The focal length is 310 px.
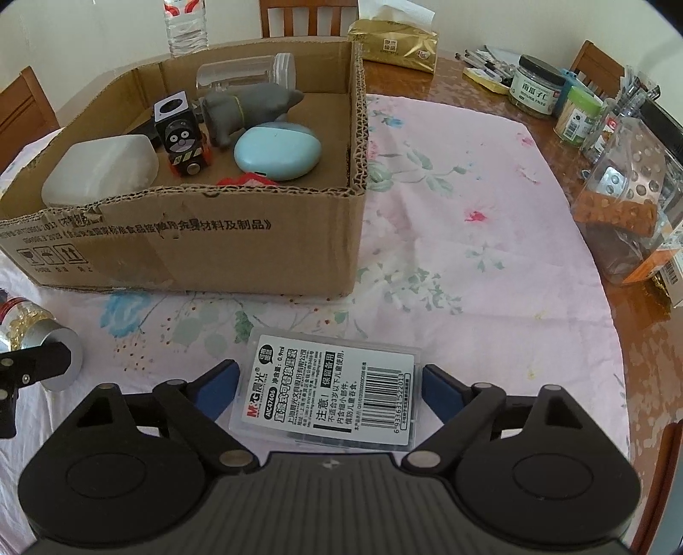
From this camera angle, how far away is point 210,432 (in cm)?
6.5

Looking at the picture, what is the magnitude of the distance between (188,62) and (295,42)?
0.377ft

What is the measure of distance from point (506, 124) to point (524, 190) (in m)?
0.126

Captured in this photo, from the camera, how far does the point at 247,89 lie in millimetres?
202

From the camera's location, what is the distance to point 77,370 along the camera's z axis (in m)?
0.137

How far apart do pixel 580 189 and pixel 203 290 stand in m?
0.362

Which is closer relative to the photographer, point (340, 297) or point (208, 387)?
point (208, 387)

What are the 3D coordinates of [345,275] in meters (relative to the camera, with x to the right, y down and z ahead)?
(0.007, -0.009, 0.150)

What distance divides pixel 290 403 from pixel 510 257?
0.556ft

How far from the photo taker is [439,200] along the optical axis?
8.55 inches

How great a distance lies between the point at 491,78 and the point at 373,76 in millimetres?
202

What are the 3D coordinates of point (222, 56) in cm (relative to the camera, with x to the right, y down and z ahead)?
(-10.9, -23.7, 24.0)

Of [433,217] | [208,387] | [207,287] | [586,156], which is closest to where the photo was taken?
[208,387]

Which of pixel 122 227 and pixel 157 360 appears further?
pixel 157 360

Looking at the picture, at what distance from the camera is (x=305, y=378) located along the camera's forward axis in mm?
153

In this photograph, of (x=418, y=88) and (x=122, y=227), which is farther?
(x=418, y=88)

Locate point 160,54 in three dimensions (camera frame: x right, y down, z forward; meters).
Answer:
(-0.714, -1.000, 0.899)

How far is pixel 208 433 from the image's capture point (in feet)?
0.213

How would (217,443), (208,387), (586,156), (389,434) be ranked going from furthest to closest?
(586,156) → (389,434) → (208,387) → (217,443)

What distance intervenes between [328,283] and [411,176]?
0.130 m

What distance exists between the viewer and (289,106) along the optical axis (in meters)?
0.205

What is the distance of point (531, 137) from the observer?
28.4 cm

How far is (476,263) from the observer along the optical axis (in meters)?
0.190
